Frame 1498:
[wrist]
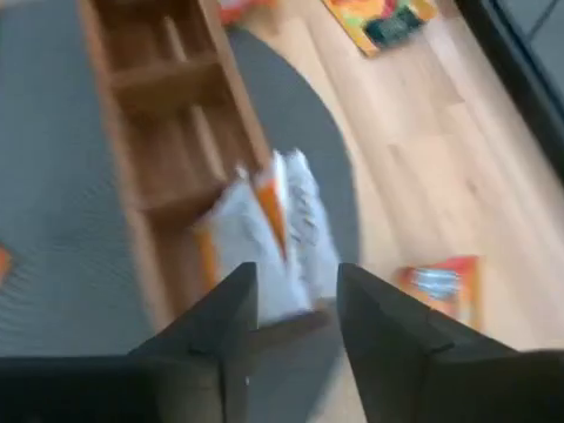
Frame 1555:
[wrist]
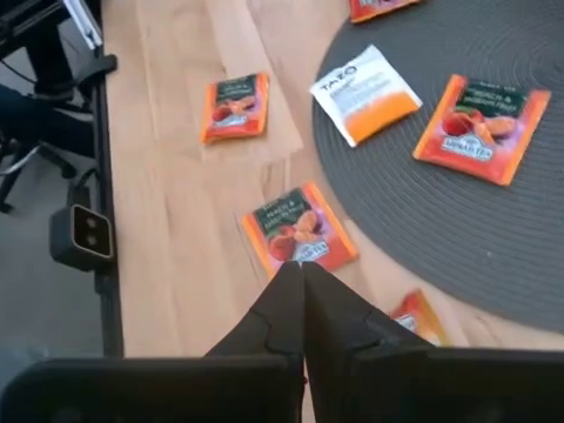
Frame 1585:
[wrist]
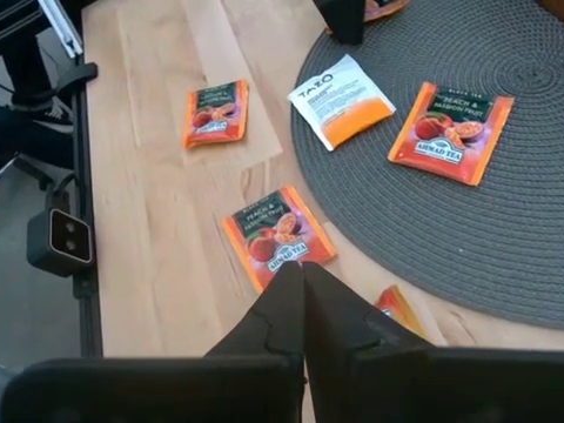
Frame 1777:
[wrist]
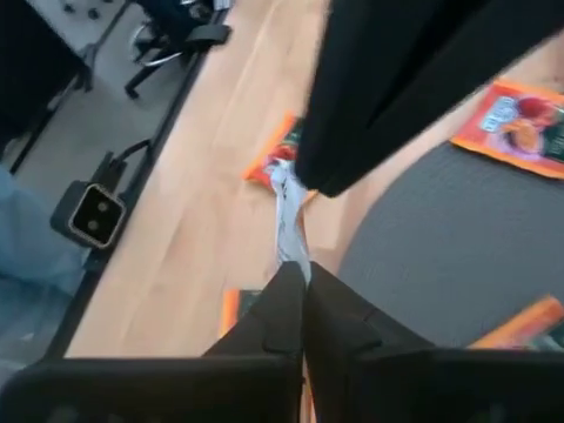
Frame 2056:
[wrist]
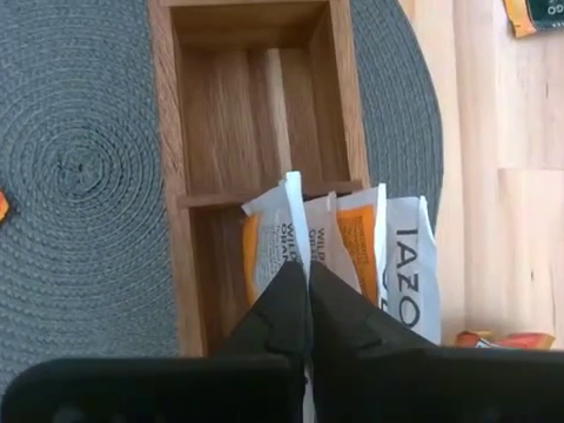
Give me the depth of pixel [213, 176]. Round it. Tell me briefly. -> About 18 centimetres from the camera.
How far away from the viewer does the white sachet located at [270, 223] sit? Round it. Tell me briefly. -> The white sachet located at [270, 223] sits about 12 centimetres away.
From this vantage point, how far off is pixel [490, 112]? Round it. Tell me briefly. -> Its depth is about 22 centimetres.
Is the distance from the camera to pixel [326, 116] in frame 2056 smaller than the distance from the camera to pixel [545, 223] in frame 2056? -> yes
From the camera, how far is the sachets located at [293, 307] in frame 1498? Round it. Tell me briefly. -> Close to 15 centimetres.
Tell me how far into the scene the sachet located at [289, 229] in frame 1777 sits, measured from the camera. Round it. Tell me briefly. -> That's 11 centimetres.
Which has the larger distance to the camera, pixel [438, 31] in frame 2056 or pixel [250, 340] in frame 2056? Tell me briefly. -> Pixel [438, 31] in frame 2056 is further away.
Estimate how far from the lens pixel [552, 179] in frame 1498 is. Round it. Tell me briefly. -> About 27 centimetres.
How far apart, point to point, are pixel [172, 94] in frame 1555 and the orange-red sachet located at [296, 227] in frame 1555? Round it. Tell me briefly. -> Roughly 23 centimetres in a straight line.
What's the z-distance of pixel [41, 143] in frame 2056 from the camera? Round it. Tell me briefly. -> Around 18 centimetres.
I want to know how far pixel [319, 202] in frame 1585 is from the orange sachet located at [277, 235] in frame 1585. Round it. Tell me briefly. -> They're about 4 centimetres apart.
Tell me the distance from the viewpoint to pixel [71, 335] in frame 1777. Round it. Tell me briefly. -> The camera is 30 centimetres from pixel [71, 335] in frame 1777.
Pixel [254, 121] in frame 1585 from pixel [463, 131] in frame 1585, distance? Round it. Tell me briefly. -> They're about 18 centimetres apart.
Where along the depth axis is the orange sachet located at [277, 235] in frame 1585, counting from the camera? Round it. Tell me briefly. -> The orange sachet located at [277, 235] in frame 1585 sits about 29 centimetres away.
